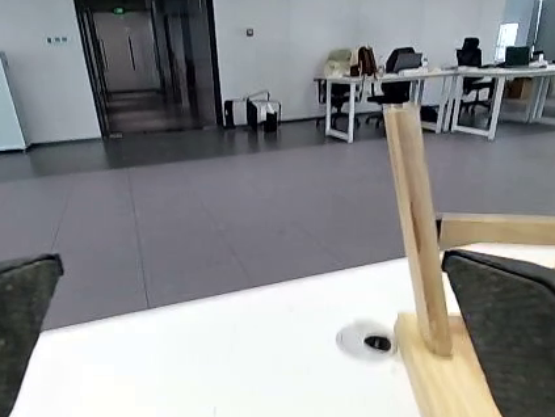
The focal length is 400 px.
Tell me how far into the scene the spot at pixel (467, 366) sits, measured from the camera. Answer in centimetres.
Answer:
32.8 centimetres
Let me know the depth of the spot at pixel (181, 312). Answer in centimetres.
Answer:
46.4 centimetres
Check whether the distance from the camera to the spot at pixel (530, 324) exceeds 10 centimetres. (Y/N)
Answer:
N
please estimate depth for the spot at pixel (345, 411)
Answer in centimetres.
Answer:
31.7 centimetres
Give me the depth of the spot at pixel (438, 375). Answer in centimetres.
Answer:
32.1 centimetres
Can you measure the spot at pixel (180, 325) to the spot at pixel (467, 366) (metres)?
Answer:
0.297 metres
